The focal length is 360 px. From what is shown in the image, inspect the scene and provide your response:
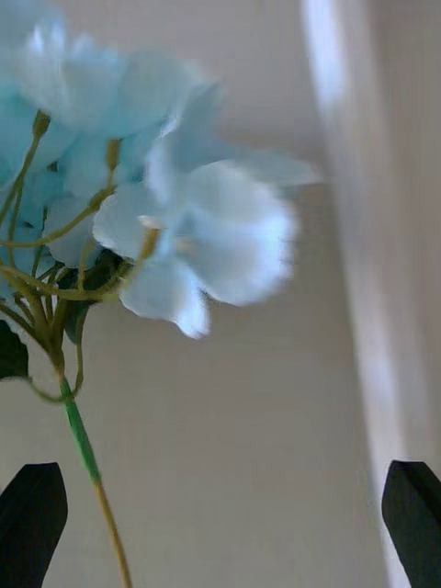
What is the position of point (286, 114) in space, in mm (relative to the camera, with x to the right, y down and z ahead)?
(31, -79, 157)

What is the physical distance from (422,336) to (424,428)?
39 millimetres

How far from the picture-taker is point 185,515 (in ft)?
0.55

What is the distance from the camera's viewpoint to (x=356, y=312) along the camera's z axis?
6.12 inches

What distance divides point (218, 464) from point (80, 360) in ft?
0.26

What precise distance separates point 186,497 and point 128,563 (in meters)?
0.04

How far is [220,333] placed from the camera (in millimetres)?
162

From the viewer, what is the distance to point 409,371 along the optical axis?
154 millimetres

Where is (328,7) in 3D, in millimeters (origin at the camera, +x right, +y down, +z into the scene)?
(48, -124, 154)

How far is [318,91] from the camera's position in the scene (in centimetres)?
15.5

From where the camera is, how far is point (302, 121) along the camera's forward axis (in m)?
0.16

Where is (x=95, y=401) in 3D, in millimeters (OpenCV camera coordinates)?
(-57, 50, 170)

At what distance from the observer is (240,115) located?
0.16m

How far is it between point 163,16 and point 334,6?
7.6 cm

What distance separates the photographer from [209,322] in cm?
16.3

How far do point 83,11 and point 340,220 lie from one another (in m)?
0.15

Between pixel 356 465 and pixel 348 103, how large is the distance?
157mm

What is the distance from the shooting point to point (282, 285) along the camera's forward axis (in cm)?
15.9
